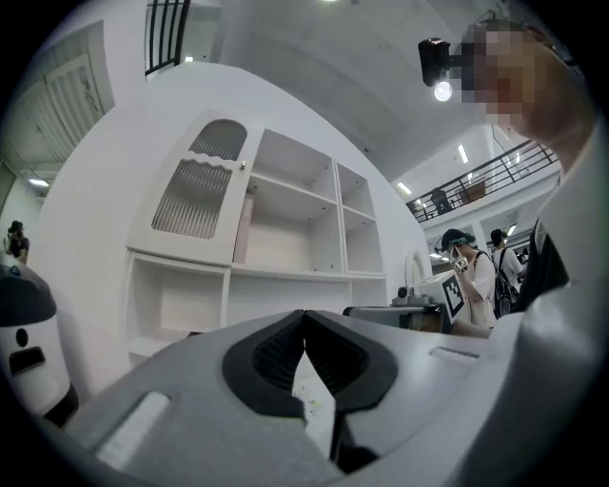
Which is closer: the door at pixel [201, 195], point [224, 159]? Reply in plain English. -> The closer one is the door at pixel [201, 195].
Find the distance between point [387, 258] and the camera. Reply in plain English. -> Somewhere near 46.4 inches.
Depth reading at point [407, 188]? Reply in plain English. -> Somewhere near 193.4 inches.
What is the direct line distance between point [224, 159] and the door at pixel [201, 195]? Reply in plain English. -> Estimated: 6.5 inches.
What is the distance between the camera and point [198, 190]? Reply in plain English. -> That's 14.4 inches.
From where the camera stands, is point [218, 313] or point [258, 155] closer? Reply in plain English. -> Looks like point [218, 313].
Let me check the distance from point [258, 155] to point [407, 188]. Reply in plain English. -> 250.1 inches
